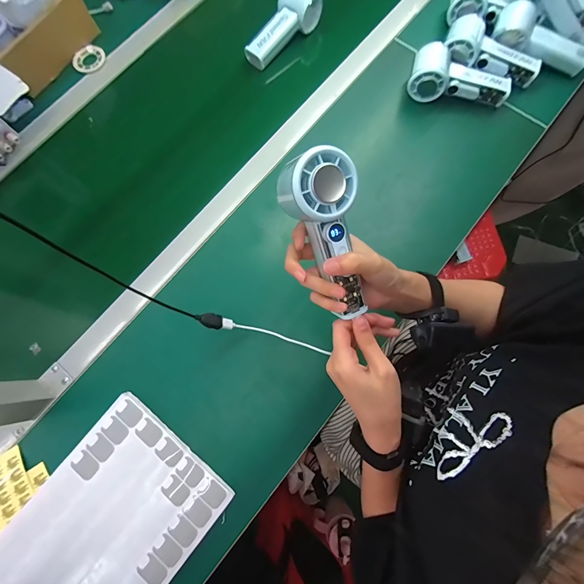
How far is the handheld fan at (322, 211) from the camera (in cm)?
28.1
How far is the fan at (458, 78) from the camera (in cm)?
48.8
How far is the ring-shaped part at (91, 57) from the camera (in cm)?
56.0
